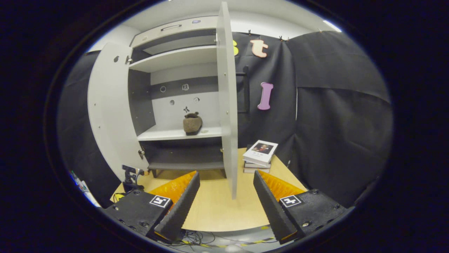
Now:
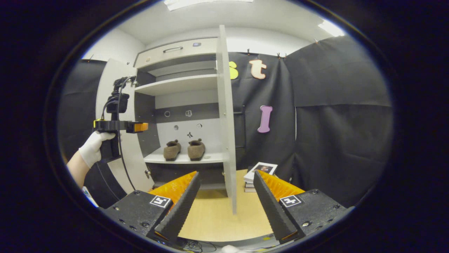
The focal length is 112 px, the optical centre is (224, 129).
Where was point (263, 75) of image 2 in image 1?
[265, 54]
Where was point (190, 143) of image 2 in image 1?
[186, 116]
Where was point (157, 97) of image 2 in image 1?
[152, 74]
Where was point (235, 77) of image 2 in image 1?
[235, 54]
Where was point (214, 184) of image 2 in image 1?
[212, 162]
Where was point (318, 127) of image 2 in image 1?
[320, 109]
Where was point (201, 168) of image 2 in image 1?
[198, 144]
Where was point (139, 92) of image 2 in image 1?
[134, 69]
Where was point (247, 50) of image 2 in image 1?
[248, 31]
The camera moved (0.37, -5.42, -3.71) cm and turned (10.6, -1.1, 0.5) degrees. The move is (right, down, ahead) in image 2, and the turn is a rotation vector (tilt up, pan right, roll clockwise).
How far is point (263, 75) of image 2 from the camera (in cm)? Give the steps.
In image 1: (265, 54)
Lens distortion: too large to triangulate
Estimated depth ≈ 101.1 cm
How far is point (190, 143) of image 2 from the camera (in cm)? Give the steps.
In image 1: (186, 116)
Lens distortion: small
Corrected for the turn = (186, 116) rotated by (-10.6, 1.1, -0.5) degrees = (189, 137)
Shift in y = 137 − 143 = -6 px, too small to triangulate
Estimated depth ≈ 61.4 cm
